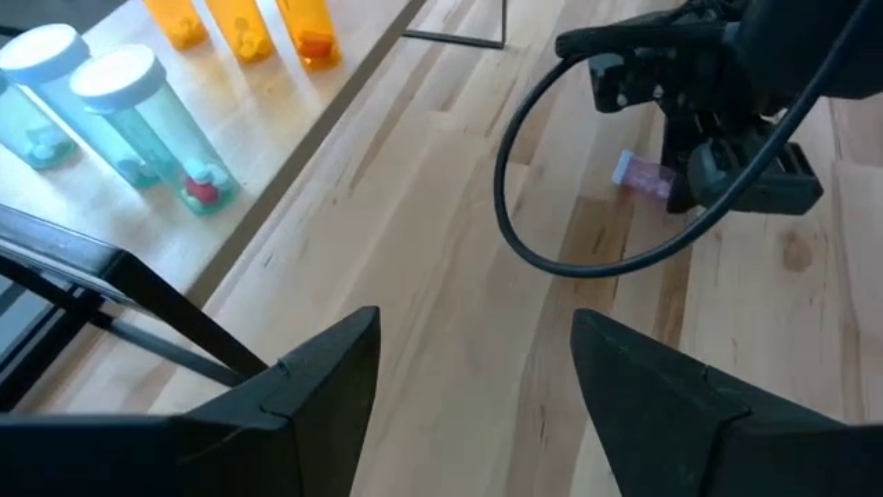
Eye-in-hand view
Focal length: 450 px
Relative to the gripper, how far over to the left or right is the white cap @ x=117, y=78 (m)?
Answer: left: 0.113 metres
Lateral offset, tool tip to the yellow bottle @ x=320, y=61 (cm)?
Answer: left: 7.5 centimetres
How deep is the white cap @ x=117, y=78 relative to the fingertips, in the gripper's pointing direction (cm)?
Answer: 5.2 centimetres
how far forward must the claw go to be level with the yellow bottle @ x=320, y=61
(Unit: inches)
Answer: 6.1 inches
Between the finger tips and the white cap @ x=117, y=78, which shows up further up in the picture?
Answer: the white cap @ x=117, y=78
